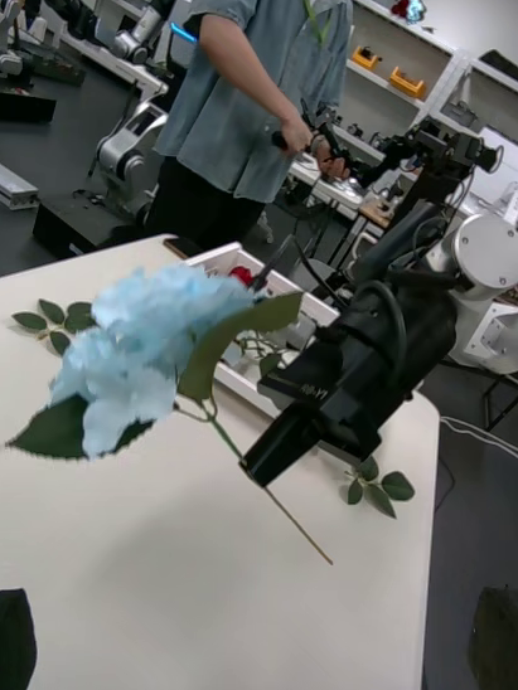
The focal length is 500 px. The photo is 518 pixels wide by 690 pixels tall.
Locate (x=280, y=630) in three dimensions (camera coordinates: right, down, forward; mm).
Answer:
(21, 281, 475)

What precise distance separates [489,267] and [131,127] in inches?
78.31

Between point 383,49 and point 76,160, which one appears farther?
point 383,49

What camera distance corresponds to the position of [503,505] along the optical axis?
2333mm

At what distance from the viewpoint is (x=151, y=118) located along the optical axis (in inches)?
81.58

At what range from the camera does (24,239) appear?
7.575ft

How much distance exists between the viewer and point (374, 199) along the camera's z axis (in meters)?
2.985

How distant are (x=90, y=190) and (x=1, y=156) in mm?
531

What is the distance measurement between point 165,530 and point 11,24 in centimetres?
408.4

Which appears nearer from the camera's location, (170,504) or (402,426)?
(170,504)

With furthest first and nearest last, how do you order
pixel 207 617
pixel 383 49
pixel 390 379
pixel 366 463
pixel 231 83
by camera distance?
1. pixel 383 49
2. pixel 231 83
3. pixel 366 463
4. pixel 207 617
5. pixel 390 379

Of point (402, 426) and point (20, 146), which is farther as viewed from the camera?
point (20, 146)

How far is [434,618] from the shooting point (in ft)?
5.277

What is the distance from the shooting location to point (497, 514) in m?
2.252

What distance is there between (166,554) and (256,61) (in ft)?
3.787

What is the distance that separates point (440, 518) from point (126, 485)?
73.52 inches

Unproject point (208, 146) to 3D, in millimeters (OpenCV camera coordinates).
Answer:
(-140, -552, 1384)

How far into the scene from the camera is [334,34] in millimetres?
1405

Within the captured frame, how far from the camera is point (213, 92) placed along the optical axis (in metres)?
1.325

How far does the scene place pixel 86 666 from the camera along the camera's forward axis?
0.374m

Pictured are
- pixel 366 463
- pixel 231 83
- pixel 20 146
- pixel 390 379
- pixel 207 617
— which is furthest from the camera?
pixel 20 146

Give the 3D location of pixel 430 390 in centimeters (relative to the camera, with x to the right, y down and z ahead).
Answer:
(104.3, 28.2, 300.9)

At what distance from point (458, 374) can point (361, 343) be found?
10.900 ft
